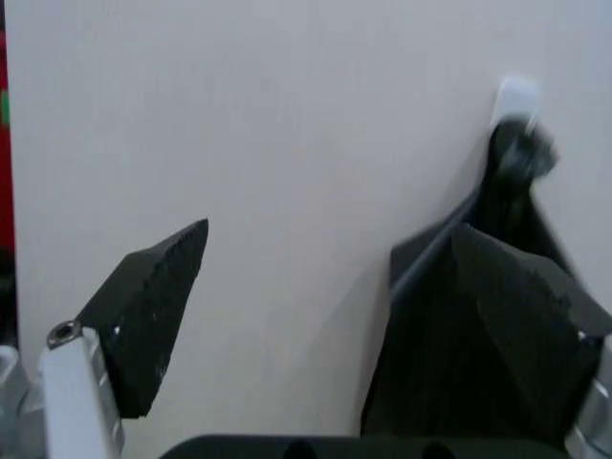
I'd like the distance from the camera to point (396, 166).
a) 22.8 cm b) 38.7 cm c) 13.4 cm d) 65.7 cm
b)
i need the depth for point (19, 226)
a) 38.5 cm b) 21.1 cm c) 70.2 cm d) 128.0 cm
a)
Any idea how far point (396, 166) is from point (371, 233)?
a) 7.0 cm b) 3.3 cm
a)
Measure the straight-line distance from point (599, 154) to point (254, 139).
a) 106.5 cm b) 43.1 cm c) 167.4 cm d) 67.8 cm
b)
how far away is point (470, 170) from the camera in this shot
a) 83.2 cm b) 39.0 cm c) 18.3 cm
b)
